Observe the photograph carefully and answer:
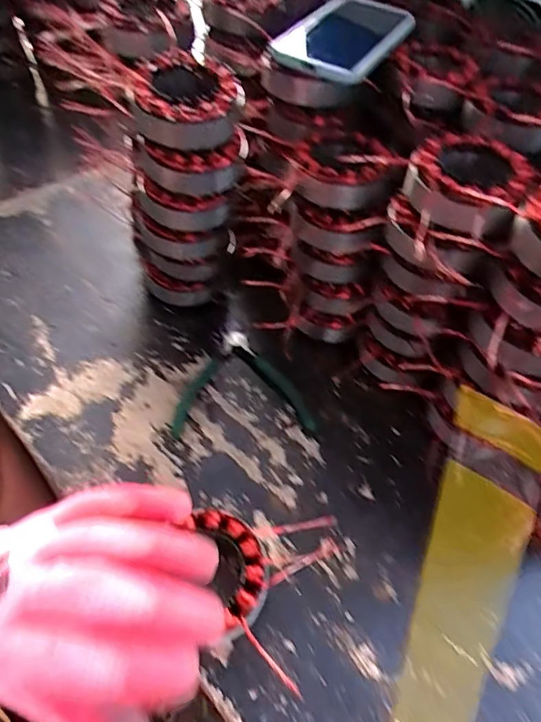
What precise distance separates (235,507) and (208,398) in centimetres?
11.6

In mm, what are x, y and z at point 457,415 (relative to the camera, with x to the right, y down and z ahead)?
(175, 51, 450)

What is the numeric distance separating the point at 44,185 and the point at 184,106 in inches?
14.83

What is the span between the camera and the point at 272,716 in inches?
12.69

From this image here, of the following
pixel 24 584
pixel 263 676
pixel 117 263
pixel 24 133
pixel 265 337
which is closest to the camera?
pixel 24 584

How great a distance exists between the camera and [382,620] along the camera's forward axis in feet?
1.201

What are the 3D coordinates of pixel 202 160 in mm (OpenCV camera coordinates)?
(-56, -163, 393)

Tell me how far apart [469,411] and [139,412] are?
0.309 metres

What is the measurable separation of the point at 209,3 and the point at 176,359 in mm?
375

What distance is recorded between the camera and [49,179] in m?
0.661

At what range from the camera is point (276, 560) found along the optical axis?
0.382 meters

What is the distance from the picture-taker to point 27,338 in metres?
0.500

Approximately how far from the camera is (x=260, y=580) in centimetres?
34.3

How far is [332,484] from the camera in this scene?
1.420ft

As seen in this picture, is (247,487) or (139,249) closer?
(247,487)

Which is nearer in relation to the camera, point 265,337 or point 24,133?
point 265,337

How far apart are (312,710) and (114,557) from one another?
229 millimetres

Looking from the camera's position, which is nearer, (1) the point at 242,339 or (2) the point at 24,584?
(2) the point at 24,584

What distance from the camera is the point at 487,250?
352 millimetres

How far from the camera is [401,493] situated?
435 mm

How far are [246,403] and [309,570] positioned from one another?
0.166 meters

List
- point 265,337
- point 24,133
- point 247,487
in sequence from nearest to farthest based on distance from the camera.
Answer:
point 247,487 < point 265,337 < point 24,133

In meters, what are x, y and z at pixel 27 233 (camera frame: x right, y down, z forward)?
(-0.304, -0.159, 0.600)
